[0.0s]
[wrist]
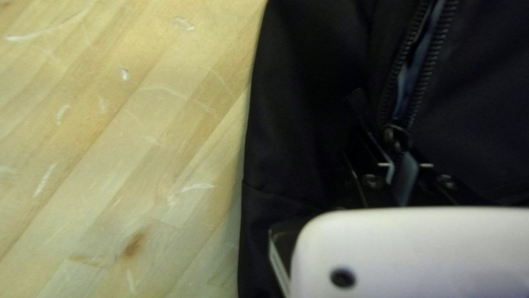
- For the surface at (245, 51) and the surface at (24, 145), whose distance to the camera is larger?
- The surface at (245, 51)
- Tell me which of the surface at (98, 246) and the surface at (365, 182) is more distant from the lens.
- The surface at (98, 246)
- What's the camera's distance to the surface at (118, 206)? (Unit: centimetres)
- 18.3 cm
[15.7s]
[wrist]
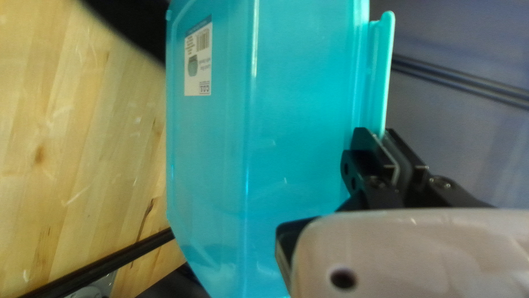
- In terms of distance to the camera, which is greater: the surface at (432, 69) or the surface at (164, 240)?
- The surface at (432, 69)
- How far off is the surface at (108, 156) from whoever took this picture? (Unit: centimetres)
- 41.9 cm
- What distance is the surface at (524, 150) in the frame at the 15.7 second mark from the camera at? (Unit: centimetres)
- 69.3 cm
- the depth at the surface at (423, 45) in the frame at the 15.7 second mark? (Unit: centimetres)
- 75.7 cm
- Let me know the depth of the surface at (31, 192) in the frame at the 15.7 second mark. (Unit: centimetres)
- 33.5 cm
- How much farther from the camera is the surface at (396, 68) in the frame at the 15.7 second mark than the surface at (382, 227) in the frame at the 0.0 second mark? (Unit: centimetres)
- 69.2 cm
